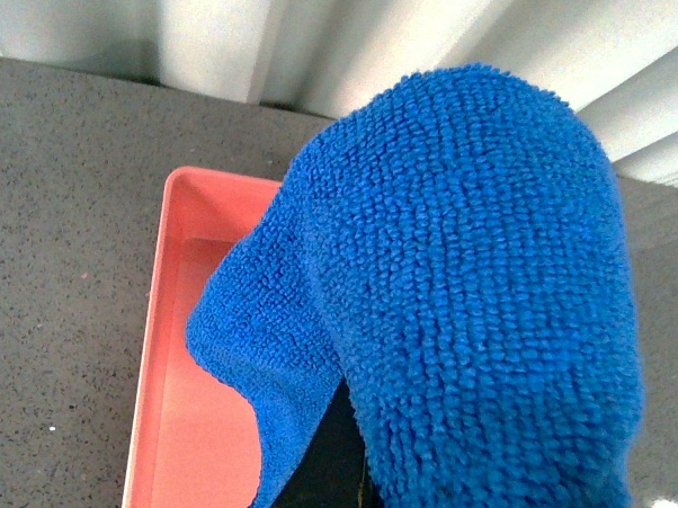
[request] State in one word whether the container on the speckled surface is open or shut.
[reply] Open
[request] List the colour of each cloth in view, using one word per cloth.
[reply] Blue
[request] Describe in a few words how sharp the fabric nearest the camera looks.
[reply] Mostly sharp, texture visible
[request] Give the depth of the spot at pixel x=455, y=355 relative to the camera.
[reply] 6.3 cm
